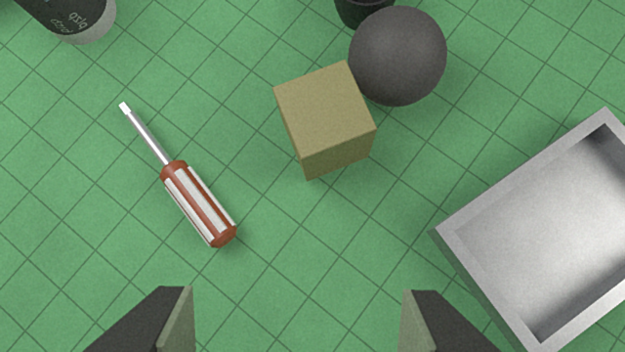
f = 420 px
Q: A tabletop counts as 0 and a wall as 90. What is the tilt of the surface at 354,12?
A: approx. 86°
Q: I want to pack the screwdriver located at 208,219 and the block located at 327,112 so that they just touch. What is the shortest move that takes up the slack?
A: approx. 5.8 centimeters
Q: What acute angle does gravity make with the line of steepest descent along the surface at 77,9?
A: approx. 0°
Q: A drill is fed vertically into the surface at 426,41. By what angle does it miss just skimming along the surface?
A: approx. 64°
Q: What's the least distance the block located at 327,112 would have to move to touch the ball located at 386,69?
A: approx. 0.7 centimeters
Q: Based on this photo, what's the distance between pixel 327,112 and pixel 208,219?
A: approx. 10.8 centimeters
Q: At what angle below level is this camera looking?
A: approx. 77°
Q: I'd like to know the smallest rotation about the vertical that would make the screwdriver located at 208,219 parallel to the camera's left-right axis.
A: approx. 51°
